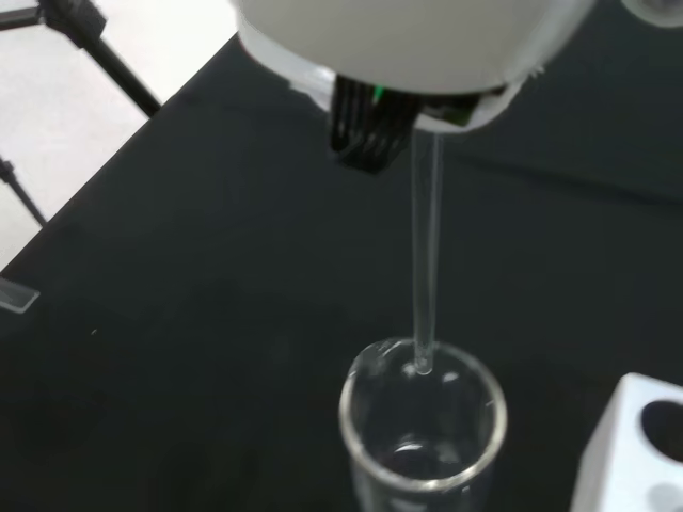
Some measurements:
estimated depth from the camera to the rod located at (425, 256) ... 457mm
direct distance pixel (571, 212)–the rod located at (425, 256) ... 115mm
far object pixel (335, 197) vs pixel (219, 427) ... pixel (335, 197)
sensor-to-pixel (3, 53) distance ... 2203mm
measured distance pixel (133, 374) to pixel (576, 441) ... 266mm
